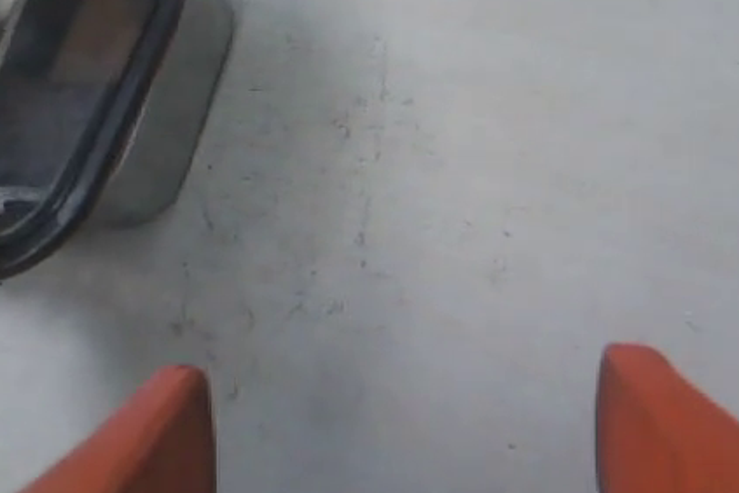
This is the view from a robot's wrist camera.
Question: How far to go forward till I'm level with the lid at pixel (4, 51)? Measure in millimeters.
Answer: 243mm.

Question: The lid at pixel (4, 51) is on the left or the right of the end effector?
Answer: Left.

